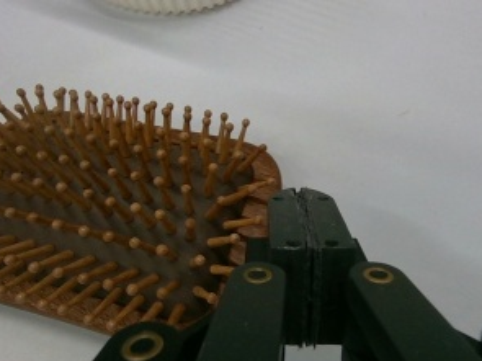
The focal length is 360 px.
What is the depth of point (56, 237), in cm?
10.3
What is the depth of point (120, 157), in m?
0.116
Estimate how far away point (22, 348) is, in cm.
12.0
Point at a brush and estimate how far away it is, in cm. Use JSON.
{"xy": [98, 214], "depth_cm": 10.7}
